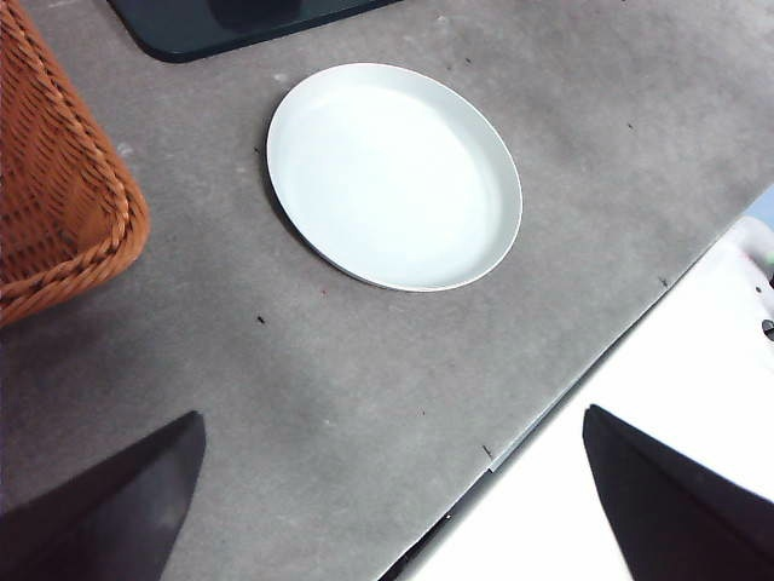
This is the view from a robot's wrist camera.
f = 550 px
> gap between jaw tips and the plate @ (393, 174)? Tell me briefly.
About 29.8 cm straight-line.
